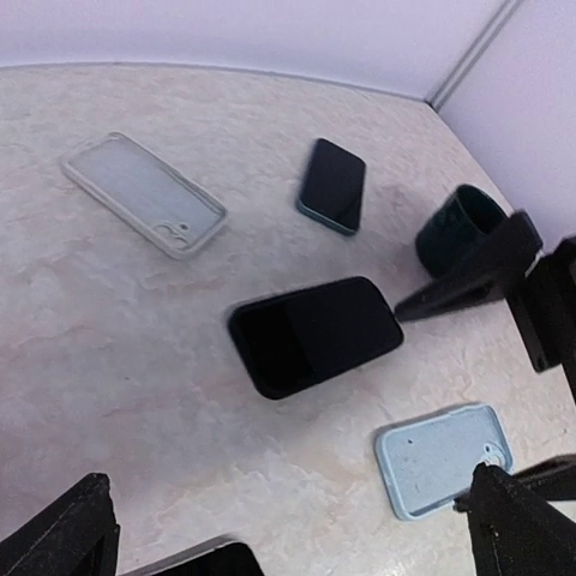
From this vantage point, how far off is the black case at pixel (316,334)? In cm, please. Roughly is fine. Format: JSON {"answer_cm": 33}
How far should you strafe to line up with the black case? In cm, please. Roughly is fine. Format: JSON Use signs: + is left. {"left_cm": -2}
